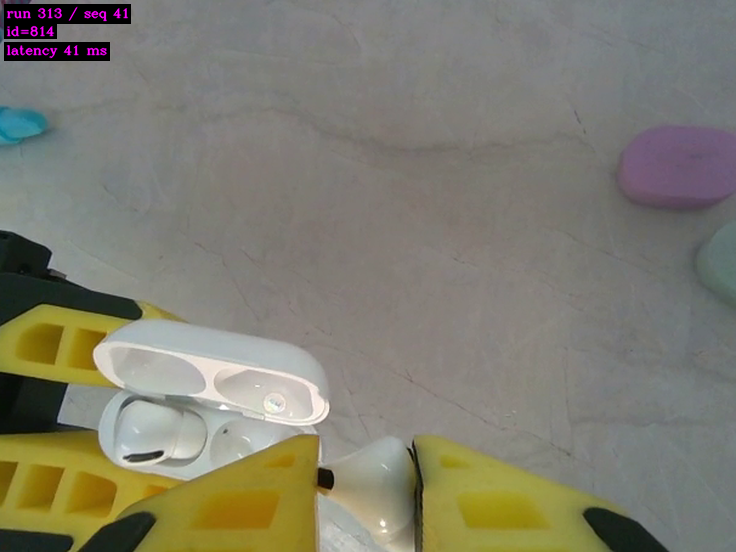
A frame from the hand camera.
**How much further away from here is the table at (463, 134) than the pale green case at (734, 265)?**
80 millimetres

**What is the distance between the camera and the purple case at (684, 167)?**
252 millimetres

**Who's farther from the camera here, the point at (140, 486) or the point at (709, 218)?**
the point at (709, 218)

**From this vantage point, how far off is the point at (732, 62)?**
280 millimetres

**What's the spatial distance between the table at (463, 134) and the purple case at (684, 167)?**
127 millimetres

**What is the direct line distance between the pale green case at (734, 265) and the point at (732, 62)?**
130 millimetres

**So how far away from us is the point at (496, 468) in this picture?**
75 millimetres

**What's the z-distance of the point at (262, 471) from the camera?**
75 millimetres

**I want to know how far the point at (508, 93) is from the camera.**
314 millimetres

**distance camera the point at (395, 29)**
348 millimetres

